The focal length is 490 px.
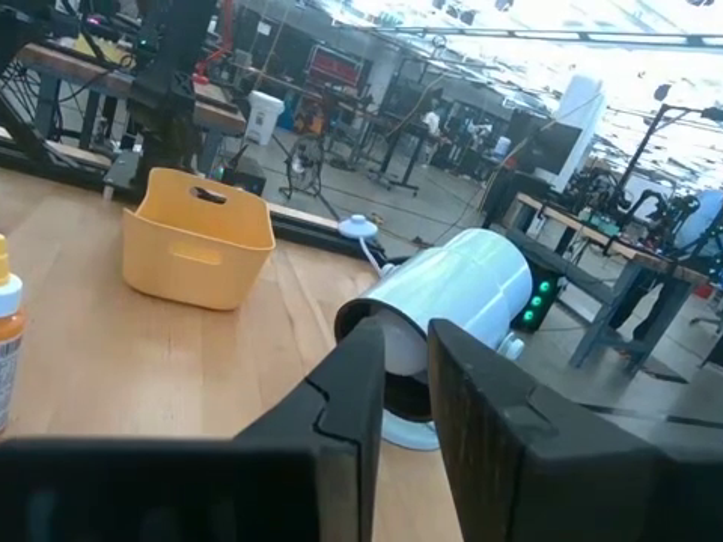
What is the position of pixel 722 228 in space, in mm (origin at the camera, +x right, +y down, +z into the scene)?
(2245, -267, 3073)

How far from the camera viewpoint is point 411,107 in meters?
4.48

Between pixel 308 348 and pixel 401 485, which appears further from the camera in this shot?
pixel 308 348

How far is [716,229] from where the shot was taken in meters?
3.04

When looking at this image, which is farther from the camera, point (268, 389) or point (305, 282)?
point (305, 282)

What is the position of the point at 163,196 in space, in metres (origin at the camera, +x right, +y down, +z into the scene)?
(-0.234, -0.088, 0.575)

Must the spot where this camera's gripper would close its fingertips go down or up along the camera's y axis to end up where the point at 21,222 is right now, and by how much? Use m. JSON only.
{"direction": "up", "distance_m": 0.068}

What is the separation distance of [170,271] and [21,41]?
299mm

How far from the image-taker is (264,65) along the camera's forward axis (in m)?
4.27

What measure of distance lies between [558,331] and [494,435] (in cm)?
360.1

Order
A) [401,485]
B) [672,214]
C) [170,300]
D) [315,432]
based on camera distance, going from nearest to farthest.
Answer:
1. [315,432]
2. [401,485]
3. [170,300]
4. [672,214]

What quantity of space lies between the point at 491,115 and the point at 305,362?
175.93 inches

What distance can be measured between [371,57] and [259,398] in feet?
14.63

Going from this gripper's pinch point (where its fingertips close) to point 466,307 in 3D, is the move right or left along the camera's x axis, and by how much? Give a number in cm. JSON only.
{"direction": "right", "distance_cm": 6.9}

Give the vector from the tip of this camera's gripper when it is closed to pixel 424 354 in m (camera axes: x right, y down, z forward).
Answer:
(0.036, 0.041, 0.242)

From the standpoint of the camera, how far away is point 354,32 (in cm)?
429.7

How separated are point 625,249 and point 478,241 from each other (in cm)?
259.9

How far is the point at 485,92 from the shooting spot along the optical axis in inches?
174.84

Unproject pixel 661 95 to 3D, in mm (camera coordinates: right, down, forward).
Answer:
(2491, -1454, 4082)

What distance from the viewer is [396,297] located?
350 mm

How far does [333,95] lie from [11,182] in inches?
161.52

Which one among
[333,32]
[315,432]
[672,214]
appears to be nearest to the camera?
[315,432]

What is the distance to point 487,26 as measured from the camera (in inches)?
168.79

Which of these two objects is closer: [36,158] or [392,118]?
[36,158]

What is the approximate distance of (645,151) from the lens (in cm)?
342.5

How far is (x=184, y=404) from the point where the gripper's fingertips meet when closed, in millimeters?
279

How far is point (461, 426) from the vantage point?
0.08 meters
